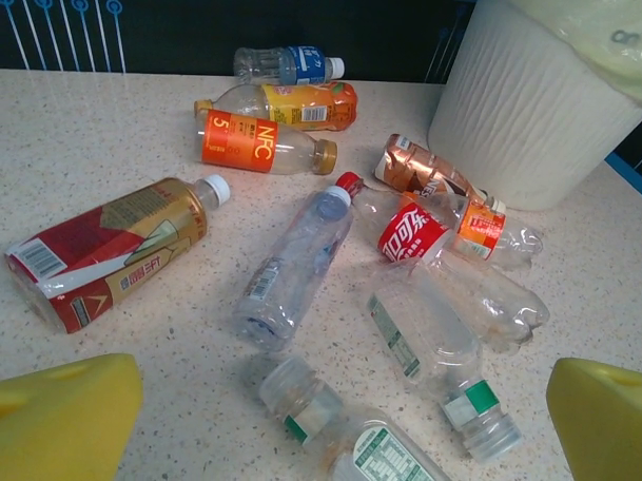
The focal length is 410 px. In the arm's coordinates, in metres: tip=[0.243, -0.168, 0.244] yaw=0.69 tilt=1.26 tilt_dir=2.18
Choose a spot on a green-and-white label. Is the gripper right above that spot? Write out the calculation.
Green-and-white label: pixel (388, 460)
Where the gripper would land: below the image
Offset right in the image ≈ 0.072 m
Offset up in the image ≈ 0.032 m
Image right, in the arm's axes = (cos(yaw), sin(yaw)) = (cos(0.69), sin(0.69)) = (0.771, 0.637)
Image up, in the arm's axes = (-sin(yaw), cos(yaw)) = (-0.637, 0.771)
Move = offset right × image right + offset up × image up = 0.072 × (0.771, 0.637) + 0.032 × (-0.637, 0.771) = (0.035, 0.071) m
Goal = tip + move = (0.243, -0.168) + (0.035, 0.071) = (0.278, -0.097) m
Length of the move = √(0.035² + 0.071²) = 0.079 m
Lined up (within 0.02 m)? 0.079 ≥ 0.02, so no
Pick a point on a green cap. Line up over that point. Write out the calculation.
Green cap: pixel (482, 398)
Where the gripper would land: below the image
Offset right in the image ≈ 0.151 m
Offset up in the image ≈ 0.083 m
Image right, in the arm's axes = (cos(yaw), sin(yaw)) = (cos(0.69), sin(0.69)) = (0.771, 0.637)
Image up, in the arm's axes = (-sin(yaw), cos(yaw)) = (-0.637, 0.771)
Move = offset right × image right + offset up × image up = 0.151 × (0.771, 0.637) + 0.083 × (-0.637, 0.771) = (0.064, 0.160) m
Goal = tip + move = (0.243, -0.168) + (0.064, 0.160) = (0.307, -0.008) m
Length of the move = √(0.064² + 0.160²) = 0.172 m
Lined up before the move (within 0.02 m)? 0.172 ≥ 0.02, so no
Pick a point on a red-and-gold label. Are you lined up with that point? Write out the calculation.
Red-and-gold label: pixel (100, 254)
Where the gripper would land: below the image
Offset right in the image ≈ -0.138 m
Offset up in the image ≈ 0.148 m
Image right, in the arm's axes = (cos(yaw), sin(yaw)) = (cos(0.69), sin(0.69)) = (0.771, 0.637)
Image up, in the arm's axes = (-sin(yaw), cos(yaw)) = (-0.637, 0.771)
Move = offset right × image right + offset up × image up = -0.138 × (0.771, 0.637) + 0.148 × (-0.637, 0.771) = (-0.201, 0.026) m
Goal = tip + move = (0.243, -0.168) + (-0.201, 0.026) = (0.042, -0.142) m
Length of the move = √((-0.201)² + 0.026²) = 0.203 m
Lined up (within 0.02 m)? 0.203 ≥ 0.02, so no
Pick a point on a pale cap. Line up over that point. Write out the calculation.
Pale cap: pixel (338, 195)
Where the gripper would land: below the image
Offset right in the image ≈ 0.039 m
Offset up in the image ≈ 0.279 m
Image right, in the arm's axes = (cos(yaw), sin(yaw)) = (cos(0.69), sin(0.69)) = (0.771, 0.637)
Image up, in the arm's axes = (-sin(yaw), cos(yaw)) = (-0.637, 0.771)
Move = offset right × image right + offset up × image up = 0.039 × (0.771, 0.637) + 0.279 × (-0.637, 0.771) = (-0.148, 0.240) m
Goal = tip + move = (0.243, -0.168) + (-0.148, 0.240) = (0.095, 0.072) m
Length of the move = √((-0.148)² + 0.240²) = 0.282 m
Lined up before the move (within 0.02 m)? 0.282 ≥ 0.02, so no
